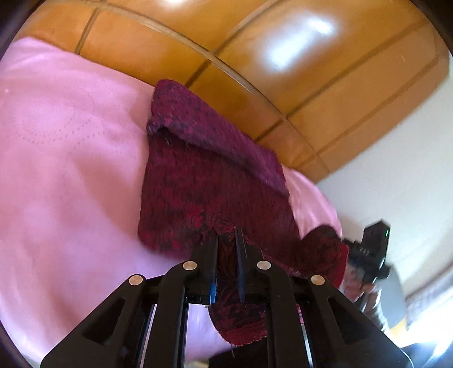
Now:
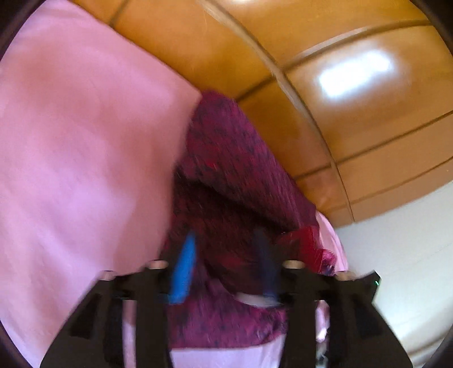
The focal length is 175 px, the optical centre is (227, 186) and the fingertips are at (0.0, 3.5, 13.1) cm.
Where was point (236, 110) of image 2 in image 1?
[182, 87]
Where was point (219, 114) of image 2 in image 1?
[169, 91]
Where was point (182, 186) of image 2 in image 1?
[153, 136]
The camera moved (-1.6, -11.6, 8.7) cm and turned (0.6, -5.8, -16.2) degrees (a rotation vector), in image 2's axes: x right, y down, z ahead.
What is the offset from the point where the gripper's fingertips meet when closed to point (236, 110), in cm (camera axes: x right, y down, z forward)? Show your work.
Same point in image 1: (182, 87)
Lens distortion: too large to triangulate
Estimated depth ≈ 26.5 cm
Right of the camera ≈ 1.6 cm
Down from the camera ≈ -12.3 cm
From the fingertips = (right, down, depth) - fingertips = (1.6, -12.3, 26.5) - (0.0, 3.5, 13.1) = (1.6, -15.8, 13.4) cm
Between the fingers? no
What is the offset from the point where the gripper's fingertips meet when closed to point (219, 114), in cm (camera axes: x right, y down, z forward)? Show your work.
Same point in image 1: (169, 91)
Lens distortion: too large to triangulate
Estimated depth ≈ 23.8 cm
Right of the camera ≈ -1.1 cm
Down from the camera ≈ -10.5 cm
From the fingertips = (right, down, depth) - fingertips = (-1.1, -10.5, 23.8) - (0.0, 3.5, 13.1) = (-1.1, -14.0, 10.7) cm
Between the fingers? no
